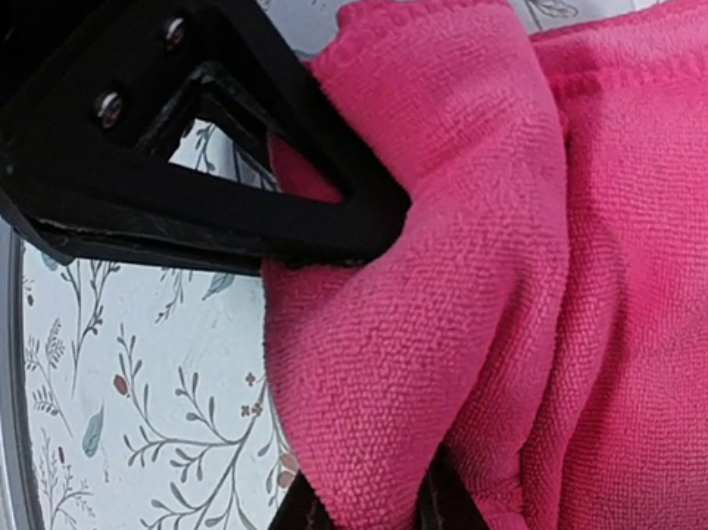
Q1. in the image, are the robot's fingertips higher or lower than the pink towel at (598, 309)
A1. The robot's fingertips are lower in the image.

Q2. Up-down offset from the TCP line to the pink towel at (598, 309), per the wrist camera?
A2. 1 inch up.

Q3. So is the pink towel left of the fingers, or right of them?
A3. Right.

